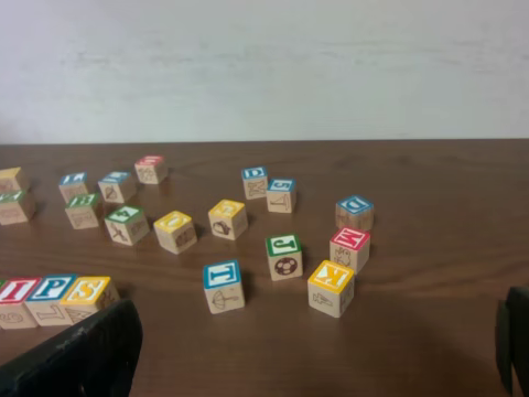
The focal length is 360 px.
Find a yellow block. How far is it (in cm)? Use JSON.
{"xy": [332, 276], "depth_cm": 29.8}
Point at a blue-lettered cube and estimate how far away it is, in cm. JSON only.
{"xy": [354, 207], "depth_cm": 38.5}
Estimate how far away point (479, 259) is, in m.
0.353
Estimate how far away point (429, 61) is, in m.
0.553
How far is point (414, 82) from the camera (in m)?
0.570
